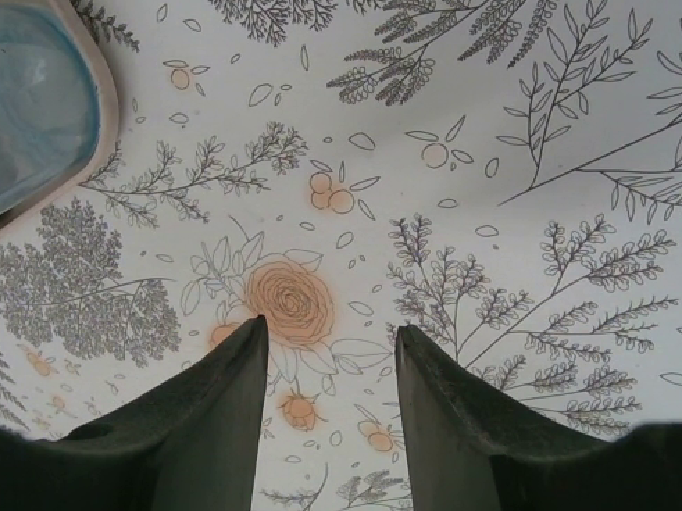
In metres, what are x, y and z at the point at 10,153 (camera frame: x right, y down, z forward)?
(-0.106, -0.033, 0.174)

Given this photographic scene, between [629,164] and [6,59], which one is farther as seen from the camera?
[6,59]

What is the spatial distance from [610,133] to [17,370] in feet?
1.079

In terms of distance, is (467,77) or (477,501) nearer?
(477,501)

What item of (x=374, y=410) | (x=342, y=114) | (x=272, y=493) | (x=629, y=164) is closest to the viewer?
(x=629, y=164)

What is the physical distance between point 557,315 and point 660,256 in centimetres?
3.6

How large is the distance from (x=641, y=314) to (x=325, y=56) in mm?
126

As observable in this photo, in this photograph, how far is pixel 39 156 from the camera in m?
0.181

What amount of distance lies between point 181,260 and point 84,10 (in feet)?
0.327

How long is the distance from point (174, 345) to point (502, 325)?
15.1 centimetres

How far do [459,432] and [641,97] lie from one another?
4.47 inches

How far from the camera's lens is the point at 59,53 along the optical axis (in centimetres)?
18.6

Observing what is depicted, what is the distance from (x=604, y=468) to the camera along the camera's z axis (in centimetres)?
4.0

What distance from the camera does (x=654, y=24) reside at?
0.136m

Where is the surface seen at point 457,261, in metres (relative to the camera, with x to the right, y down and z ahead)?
(0.039, 0.002, 0.183)

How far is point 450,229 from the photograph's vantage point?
0.587ft

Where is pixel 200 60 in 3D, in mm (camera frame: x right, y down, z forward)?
(-48, -67, 187)

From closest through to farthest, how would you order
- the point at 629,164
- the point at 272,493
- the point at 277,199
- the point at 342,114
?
the point at 629,164
the point at 342,114
the point at 277,199
the point at 272,493

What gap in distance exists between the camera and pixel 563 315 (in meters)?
0.177

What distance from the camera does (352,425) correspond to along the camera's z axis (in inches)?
9.20

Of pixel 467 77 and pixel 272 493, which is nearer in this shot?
pixel 467 77

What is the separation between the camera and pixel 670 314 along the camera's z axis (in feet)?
0.539

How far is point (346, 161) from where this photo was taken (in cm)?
18.3
